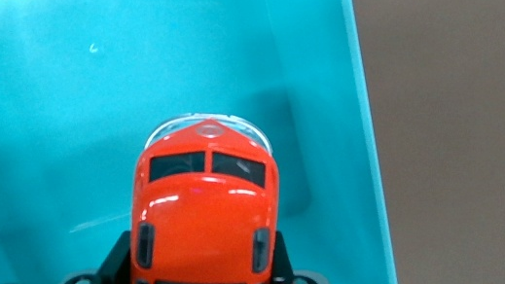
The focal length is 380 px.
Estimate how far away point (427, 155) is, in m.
0.281
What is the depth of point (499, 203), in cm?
30.0
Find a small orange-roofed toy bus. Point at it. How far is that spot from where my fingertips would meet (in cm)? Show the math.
Where the fingertips would meet: at (203, 252), depth ≈ 16.4 cm
Small orange-roofed toy bus: at (204, 192), depth ≈ 10.9 cm
Ahead = object depth - fingertip depth = 10.9 - 16.4 = -5.5 cm
Right of the fingertips ≈ 0.4 cm
Down from the fingertips ≈ -3.8 cm
Straight-line distance = √(ahead² + right² + down²) = √((-5.5)² + 0.4² + (-3.8)²) = 6.7 cm
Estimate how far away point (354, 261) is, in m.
0.208
